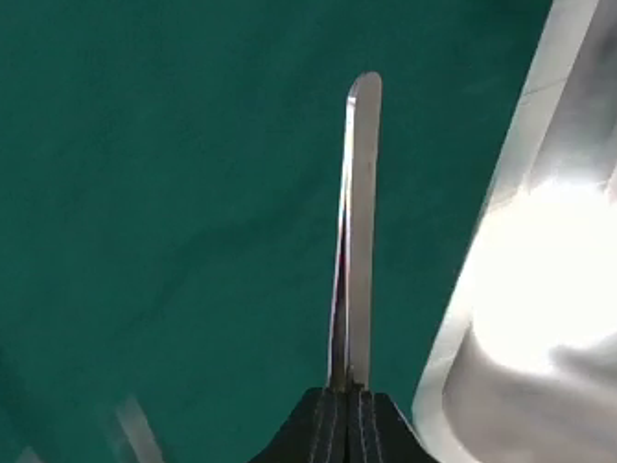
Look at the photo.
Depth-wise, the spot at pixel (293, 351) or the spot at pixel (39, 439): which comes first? The spot at pixel (293, 351).
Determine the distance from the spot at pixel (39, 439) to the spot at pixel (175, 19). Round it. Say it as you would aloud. Nine inches.
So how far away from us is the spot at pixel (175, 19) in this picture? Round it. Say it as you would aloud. Eleven inches.
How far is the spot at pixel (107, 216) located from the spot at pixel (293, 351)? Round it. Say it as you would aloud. Four inches.
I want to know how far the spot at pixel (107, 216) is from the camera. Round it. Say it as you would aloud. Twelve inches.
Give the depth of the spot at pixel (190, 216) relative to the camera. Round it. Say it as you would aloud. Twelve inches.
